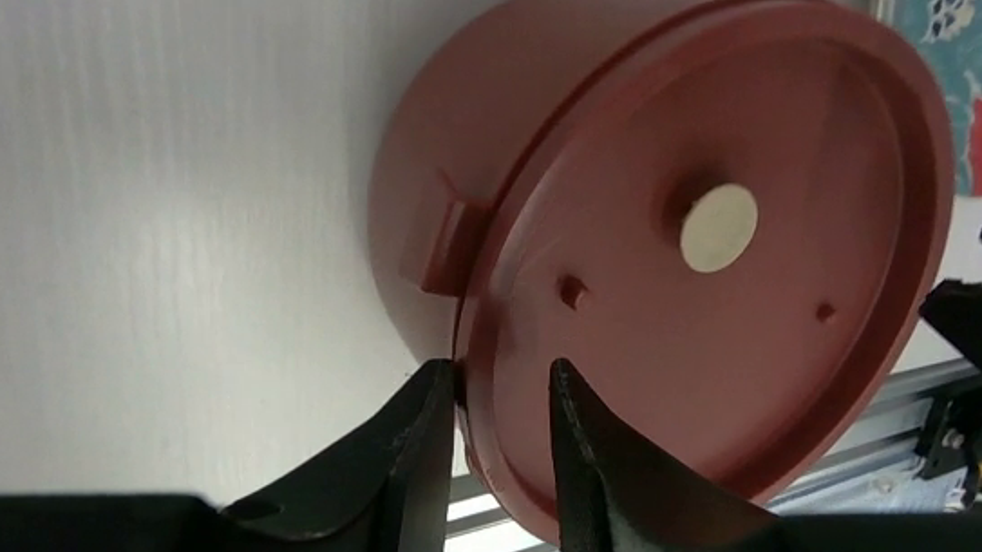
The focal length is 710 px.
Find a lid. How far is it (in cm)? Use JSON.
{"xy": [718, 232], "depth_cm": 15.7}
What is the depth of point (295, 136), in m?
0.209
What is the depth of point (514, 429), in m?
0.162
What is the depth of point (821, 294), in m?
0.194
